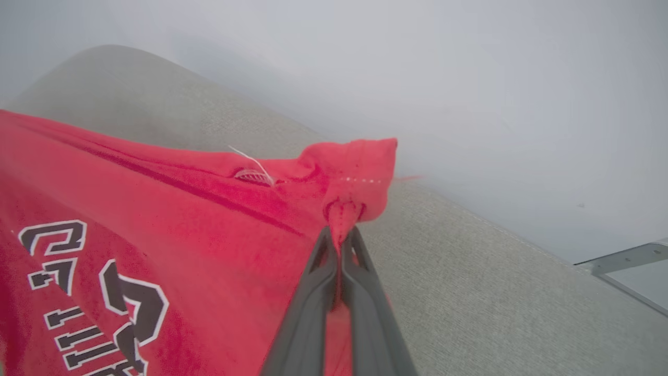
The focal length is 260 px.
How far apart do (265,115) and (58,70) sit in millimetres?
438

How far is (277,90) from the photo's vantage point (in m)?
0.484

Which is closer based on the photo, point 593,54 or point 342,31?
point 593,54

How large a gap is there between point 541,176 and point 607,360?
224 millimetres

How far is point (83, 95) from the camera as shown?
0.419 metres

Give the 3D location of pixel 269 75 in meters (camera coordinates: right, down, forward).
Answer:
(-0.115, -0.202, 0.464)

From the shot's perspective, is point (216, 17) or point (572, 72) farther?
point (216, 17)

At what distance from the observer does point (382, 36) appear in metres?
0.315

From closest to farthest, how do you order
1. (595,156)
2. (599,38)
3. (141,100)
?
(599,38), (595,156), (141,100)

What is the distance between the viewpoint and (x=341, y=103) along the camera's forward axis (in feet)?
1.421

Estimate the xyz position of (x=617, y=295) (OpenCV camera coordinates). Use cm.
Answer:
(31.7, 12.0, 26.9)

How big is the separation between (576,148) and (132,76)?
0.678m

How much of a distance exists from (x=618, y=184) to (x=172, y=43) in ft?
2.581

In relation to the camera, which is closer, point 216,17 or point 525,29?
point 525,29

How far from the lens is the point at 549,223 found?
42.0 cm

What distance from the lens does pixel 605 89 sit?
0.805 feet

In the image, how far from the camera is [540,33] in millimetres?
238

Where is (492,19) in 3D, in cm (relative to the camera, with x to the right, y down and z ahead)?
(15.9, -16.7, 24.9)

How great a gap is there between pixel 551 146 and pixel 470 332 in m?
0.251

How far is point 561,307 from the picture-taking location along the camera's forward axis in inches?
10.20

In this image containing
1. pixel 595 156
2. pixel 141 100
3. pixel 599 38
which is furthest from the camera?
pixel 141 100

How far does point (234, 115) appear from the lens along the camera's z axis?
0.382 m

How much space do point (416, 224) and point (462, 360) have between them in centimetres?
13.5
